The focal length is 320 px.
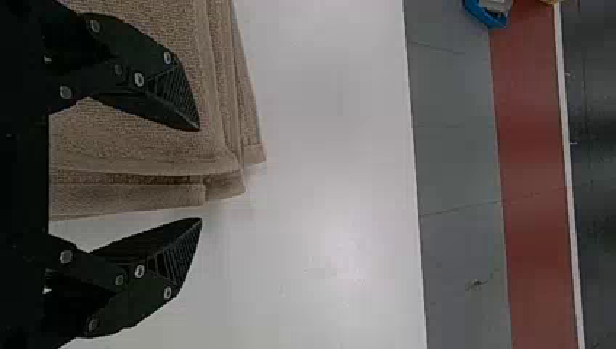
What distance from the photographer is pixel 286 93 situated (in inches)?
10.28

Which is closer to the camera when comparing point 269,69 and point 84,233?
point 84,233

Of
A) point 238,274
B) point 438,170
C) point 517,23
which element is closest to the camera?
point 238,274

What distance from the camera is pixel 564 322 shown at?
7.119 ft

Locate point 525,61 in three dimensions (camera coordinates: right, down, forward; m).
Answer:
(1.384, -0.725, 2.035)

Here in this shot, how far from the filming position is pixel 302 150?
0.266 metres

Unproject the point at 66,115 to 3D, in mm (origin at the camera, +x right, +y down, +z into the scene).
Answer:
(-136, -32, 172)

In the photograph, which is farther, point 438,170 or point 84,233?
point 438,170

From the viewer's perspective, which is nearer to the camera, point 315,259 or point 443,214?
point 315,259

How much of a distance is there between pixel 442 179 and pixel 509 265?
30.68 inches

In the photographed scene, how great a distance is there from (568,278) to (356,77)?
2.762 m

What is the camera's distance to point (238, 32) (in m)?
0.235

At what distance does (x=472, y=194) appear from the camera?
5.526 feet

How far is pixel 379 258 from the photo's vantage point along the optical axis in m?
0.301

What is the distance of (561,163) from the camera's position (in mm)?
2245

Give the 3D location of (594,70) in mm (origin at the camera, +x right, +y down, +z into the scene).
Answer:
(2350, -855, 2608)

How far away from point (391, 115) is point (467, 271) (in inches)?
63.26

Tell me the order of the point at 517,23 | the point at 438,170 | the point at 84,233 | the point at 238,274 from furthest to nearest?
the point at 517,23 > the point at 438,170 > the point at 238,274 > the point at 84,233

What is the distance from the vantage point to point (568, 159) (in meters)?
2.304

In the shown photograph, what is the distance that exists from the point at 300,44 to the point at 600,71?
3519 mm

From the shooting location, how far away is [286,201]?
0.257 m

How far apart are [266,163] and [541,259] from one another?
2.421 m

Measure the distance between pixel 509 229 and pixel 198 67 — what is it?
2.100 meters
